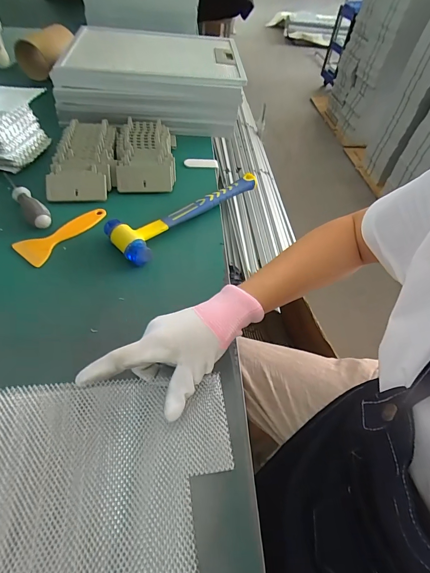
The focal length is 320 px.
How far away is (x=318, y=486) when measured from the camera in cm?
41.0

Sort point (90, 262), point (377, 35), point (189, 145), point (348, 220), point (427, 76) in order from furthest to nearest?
point (377, 35), point (427, 76), point (189, 145), point (90, 262), point (348, 220)

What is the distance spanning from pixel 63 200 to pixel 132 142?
0.157 m

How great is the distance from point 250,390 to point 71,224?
366mm

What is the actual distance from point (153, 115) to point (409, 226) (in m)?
0.516

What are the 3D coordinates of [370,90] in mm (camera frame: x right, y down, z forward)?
(1028, -1298, 2135)

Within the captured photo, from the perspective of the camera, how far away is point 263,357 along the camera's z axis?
531mm

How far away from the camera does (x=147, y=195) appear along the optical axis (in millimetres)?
517

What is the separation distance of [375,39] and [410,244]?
245.6 centimetres

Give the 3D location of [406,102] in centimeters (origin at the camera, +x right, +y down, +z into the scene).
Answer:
(103.2, -99.1, 173.7)

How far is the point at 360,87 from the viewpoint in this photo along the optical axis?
7.351 ft

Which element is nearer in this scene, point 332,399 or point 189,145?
point 332,399

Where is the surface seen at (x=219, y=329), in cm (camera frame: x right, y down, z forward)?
(0.4, 3.8, 29.2)

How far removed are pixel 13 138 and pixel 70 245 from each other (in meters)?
0.215

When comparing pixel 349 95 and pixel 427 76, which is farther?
pixel 349 95

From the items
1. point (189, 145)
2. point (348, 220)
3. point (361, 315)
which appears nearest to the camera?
point (348, 220)

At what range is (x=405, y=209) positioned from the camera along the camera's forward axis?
0.281 meters

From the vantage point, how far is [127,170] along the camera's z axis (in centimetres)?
50.3

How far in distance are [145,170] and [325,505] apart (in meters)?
0.525

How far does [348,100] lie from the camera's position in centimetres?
240.0

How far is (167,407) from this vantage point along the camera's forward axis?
282mm

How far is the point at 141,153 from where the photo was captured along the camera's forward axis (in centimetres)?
51.7

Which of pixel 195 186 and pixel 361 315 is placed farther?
pixel 361 315
